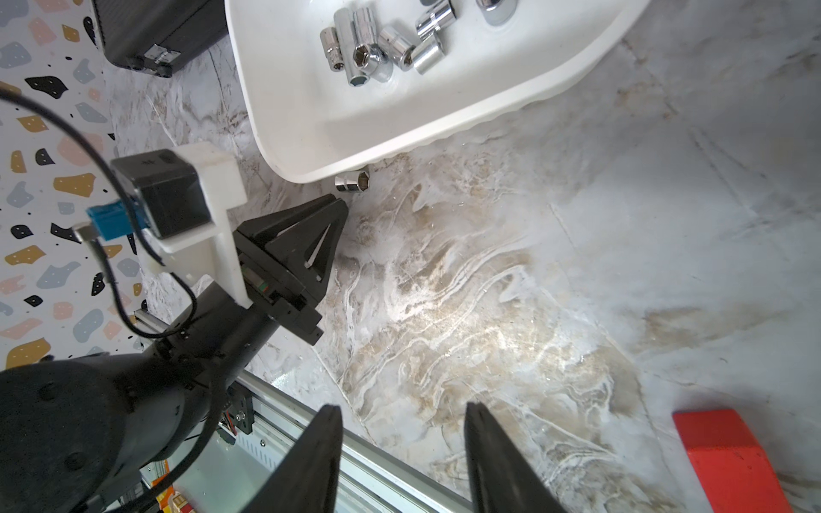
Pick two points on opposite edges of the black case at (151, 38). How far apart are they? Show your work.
Real size ≈ 13.3 cm
Edges: (100, 38), (220, 38)
Size in the image = 220 - 100 = 120 px
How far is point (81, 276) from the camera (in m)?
0.55
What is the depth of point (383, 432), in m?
0.30
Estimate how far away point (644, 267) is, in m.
0.17
